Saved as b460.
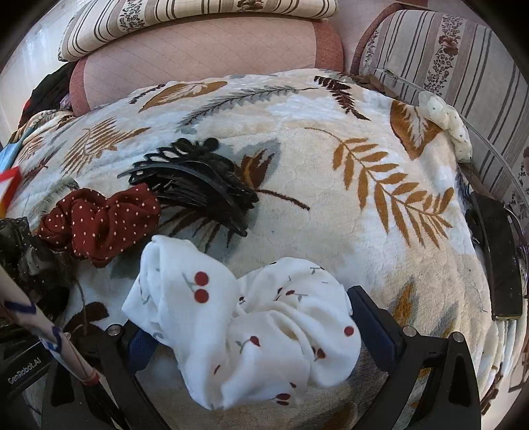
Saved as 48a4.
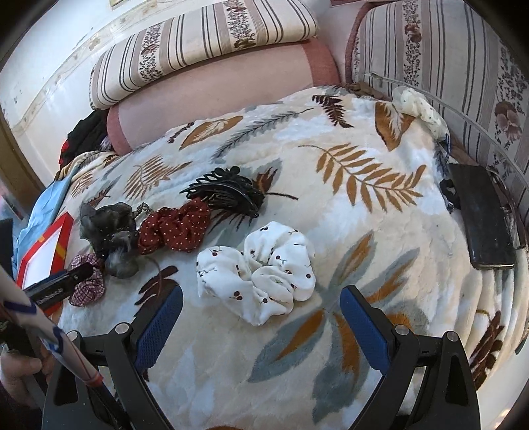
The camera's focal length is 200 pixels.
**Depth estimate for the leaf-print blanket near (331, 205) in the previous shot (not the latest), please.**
143 mm.

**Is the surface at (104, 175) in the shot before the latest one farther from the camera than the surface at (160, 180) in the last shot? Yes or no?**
No.

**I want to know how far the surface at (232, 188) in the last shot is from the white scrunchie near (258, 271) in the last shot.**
103 mm.

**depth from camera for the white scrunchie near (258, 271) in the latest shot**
144 mm.

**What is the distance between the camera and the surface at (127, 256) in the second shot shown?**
176 mm.

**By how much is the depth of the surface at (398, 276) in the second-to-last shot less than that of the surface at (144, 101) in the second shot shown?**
377 mm.

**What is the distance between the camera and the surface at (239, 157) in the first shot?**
174 mm.

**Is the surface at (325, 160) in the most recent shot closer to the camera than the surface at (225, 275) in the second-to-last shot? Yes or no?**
No.

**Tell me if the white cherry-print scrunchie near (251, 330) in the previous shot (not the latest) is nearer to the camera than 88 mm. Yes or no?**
Yes.

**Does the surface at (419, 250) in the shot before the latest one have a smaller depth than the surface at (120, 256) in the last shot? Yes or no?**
Yes.

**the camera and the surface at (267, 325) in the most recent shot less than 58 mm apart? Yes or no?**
No.

